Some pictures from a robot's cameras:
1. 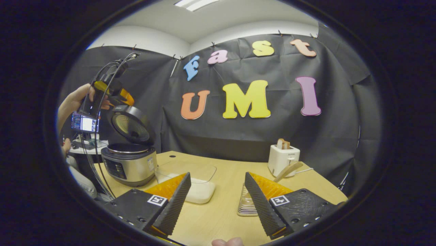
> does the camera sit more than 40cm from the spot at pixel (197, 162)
yes
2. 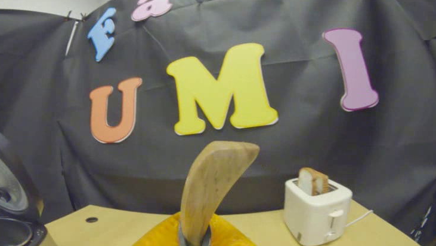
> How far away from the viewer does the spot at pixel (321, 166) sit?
56.7cm
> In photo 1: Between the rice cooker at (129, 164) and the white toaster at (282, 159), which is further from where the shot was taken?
the white toaster
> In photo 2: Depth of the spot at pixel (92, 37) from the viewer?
91.2cm
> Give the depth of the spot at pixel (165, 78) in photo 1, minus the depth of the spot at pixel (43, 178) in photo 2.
45.7cm
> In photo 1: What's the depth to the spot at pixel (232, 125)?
81.6cm
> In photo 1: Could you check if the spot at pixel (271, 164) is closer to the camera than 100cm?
yes
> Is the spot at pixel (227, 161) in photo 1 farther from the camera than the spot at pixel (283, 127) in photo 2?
yes
